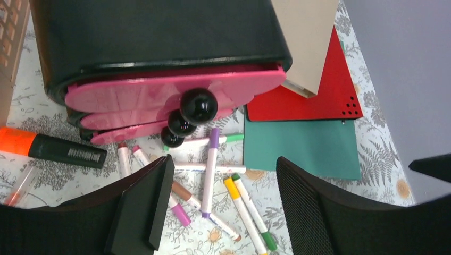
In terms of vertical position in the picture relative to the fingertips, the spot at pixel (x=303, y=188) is further down.
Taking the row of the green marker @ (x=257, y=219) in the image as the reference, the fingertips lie above it.
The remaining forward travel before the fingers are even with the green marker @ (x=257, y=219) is 3.2 centimetres.
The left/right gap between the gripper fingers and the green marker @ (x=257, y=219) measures 4.7 centimetres to the right.
